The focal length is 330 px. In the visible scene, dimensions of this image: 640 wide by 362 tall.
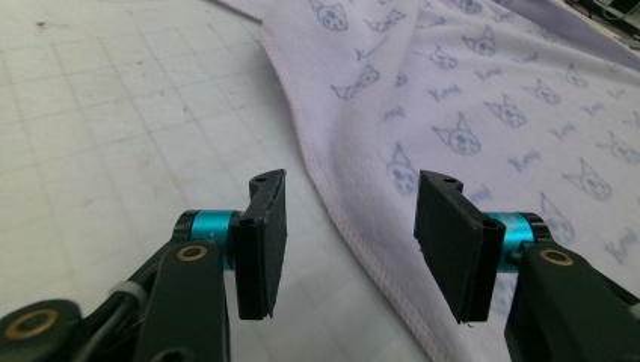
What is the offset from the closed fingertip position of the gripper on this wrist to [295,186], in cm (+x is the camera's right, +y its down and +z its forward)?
(-2.0, -0.5, 2.6)

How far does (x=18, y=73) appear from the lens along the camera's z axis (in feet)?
0.464

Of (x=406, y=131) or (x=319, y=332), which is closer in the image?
(x=319, y=332)

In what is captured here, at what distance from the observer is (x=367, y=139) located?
0.487ft

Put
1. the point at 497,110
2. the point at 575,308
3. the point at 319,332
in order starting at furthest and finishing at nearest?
1. the point at 497,110
2. the point at 319,332
3. the point at 575,308

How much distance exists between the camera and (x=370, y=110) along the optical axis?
6.48 inches

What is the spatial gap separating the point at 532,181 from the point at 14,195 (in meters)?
0.233

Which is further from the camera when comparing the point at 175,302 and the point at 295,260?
the point at 295,260

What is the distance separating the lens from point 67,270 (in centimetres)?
10.1

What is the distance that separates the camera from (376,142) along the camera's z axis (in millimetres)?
153

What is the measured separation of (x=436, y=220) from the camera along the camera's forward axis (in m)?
0.090

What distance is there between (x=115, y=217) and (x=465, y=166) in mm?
162

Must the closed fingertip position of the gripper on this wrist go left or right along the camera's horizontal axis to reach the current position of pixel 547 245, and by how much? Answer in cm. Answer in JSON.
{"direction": "right", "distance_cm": 3.9}

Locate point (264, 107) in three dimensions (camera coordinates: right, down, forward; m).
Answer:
(-0.028, -0.037, 0.164)

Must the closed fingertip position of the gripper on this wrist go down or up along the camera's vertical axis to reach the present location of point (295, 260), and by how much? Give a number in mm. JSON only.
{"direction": "down", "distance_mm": 22}

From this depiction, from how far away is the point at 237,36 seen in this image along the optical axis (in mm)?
196

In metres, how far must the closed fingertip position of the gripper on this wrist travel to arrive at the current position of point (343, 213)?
0.012

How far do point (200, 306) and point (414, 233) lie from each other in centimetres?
7.4

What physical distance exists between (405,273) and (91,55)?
17.4 centimetres

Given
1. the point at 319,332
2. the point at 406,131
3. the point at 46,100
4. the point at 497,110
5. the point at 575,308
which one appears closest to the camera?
the point at 575,308

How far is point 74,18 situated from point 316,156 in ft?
0.493

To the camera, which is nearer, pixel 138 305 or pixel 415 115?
pixel 138 305

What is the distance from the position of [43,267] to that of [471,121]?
0.212 meters

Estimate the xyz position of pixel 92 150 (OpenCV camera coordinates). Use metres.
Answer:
(-0.089, -0.012, 0.128)

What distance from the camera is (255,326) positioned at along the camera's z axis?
0.104 meters

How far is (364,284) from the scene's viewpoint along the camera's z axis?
0.121 metres

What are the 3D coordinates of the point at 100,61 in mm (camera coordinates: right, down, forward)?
(-106, -58, 157)
